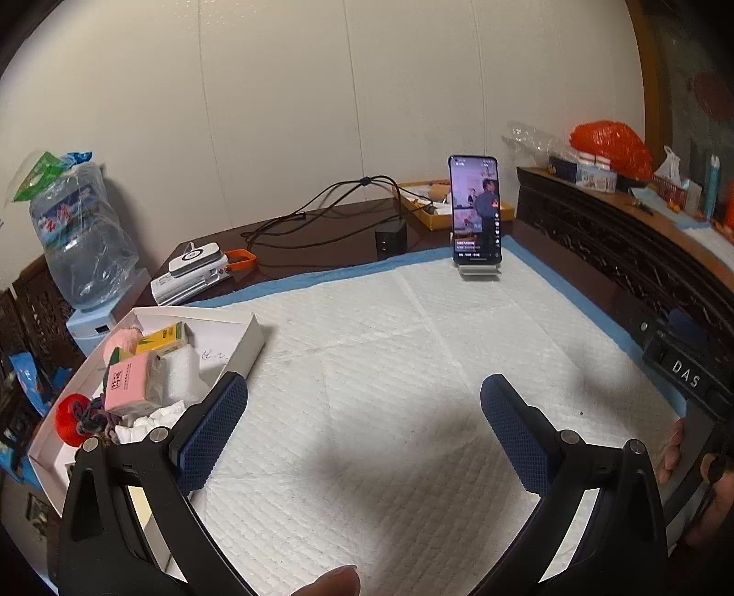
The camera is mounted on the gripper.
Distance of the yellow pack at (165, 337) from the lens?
28.4cm

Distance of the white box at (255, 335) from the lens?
28.7cm

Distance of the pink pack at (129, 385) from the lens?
17.3cm

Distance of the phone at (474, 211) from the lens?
36.8cm

